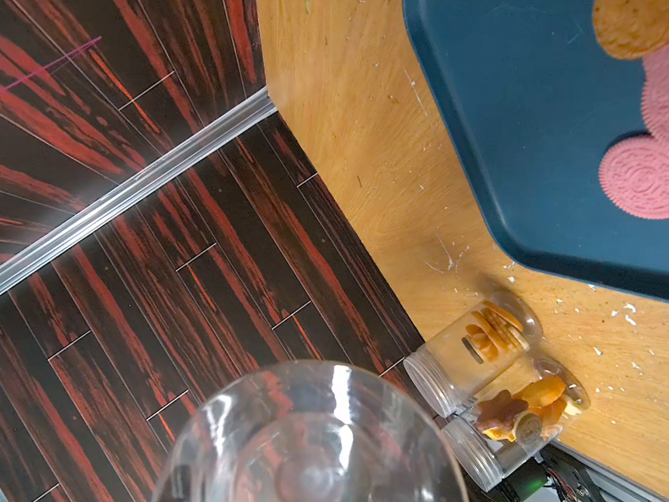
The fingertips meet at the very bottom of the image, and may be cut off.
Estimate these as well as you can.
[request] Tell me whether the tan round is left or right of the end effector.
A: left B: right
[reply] B
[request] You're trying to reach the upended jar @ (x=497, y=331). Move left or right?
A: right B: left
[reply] A
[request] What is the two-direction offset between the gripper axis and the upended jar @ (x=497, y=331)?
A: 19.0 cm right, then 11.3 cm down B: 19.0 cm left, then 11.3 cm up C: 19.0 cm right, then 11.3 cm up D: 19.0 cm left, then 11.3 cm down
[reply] A
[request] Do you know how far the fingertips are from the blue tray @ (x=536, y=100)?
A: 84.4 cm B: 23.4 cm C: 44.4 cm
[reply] B
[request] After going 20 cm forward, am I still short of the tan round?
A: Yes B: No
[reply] B
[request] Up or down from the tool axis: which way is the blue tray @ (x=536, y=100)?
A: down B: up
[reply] B
